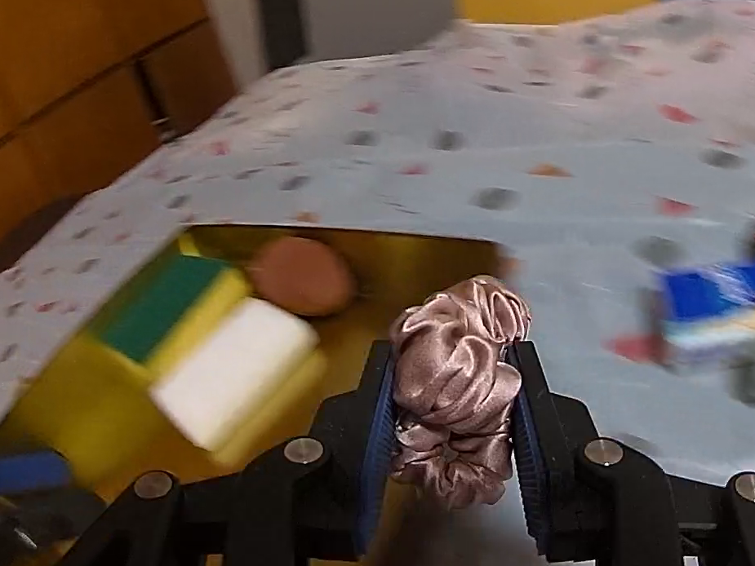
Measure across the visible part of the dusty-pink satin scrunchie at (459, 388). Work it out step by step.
Physical size ≈ 2.4 cm
Opposite edges: (394, 382), (516, 398)
Apparent size = √((516 − 394)² + (398 − 382)²) = 123 px
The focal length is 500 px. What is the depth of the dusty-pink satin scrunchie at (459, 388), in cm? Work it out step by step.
Depth = focal length × physical size ÷ apparent size = 500 × 2.4 ÷ 123 = 9.8 cm
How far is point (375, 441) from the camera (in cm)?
8.1
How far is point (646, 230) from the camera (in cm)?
33.1
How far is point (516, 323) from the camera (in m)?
0.111
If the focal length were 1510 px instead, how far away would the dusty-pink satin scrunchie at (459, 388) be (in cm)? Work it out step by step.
Depth = focal length × physical size ÷ apparent size = 1510 × 2.4 ÷ 123 = 29.5 cm
